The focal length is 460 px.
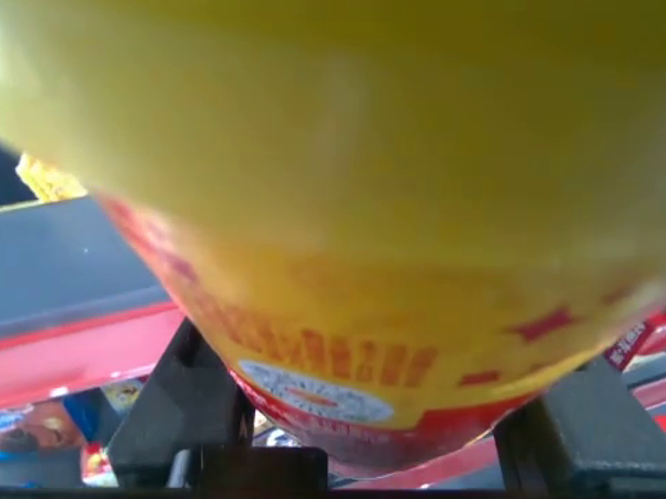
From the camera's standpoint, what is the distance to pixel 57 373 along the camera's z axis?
22.7 centimetres

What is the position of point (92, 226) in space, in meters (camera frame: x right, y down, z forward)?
(-0.160, -0.015, 0.298)

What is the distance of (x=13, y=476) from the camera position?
0.506 m

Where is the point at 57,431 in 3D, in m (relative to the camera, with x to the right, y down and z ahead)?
(-0.307, 0.203, 0.497)

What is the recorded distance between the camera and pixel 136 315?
0.231m

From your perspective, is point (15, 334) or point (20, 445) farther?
point (20, 445)

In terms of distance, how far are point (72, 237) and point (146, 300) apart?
0.086m

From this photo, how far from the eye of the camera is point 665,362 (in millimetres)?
726

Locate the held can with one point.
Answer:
(342,277)

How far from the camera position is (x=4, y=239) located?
0.950ft

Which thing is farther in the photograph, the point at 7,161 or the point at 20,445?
the point at 20,445

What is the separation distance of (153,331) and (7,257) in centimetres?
12.6

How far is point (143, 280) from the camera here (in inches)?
10.46

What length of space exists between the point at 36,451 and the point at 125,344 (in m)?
0.410

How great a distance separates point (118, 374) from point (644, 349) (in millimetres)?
739

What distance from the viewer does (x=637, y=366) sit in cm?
70.7

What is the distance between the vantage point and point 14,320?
24.1 cm
